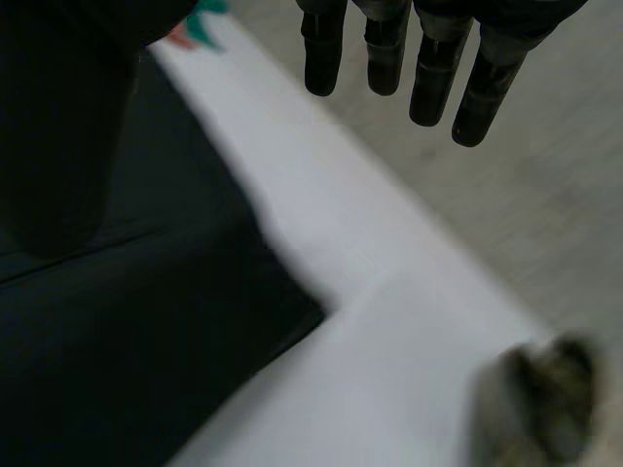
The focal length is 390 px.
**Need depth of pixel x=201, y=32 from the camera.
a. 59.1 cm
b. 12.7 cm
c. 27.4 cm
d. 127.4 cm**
a.

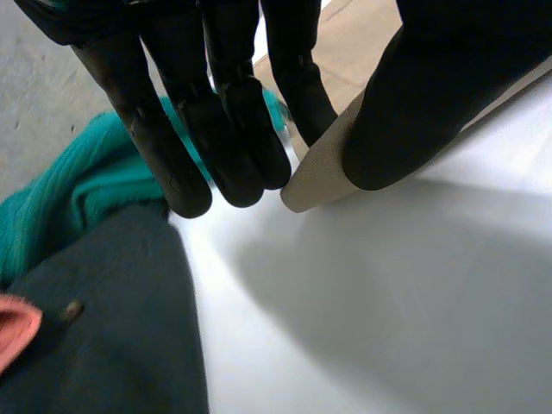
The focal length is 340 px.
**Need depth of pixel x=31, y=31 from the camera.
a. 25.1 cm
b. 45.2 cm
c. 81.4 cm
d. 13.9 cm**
b.

